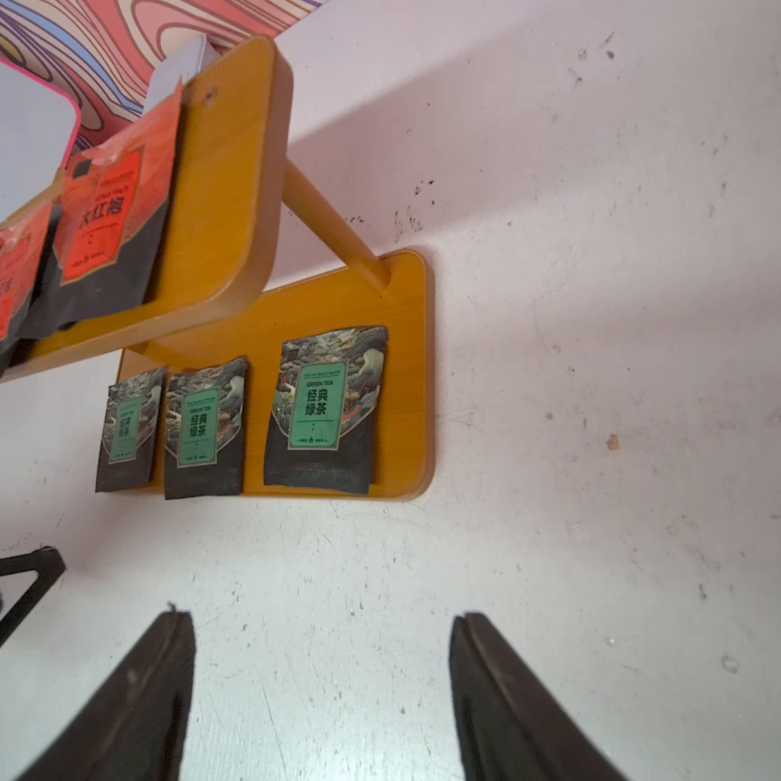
Query: Give the straight-line distance between the green tea bag at (321, 427) and the tool tip.
Result: approx. 6.2 in
Query: camera to the green label at (321, 378) distance pls
Result: approx. 10.3 in
Query: With a tolerance of 2 in, is the gripper pointed at the green label at (321, 378)? (Y/N)
Result: Y
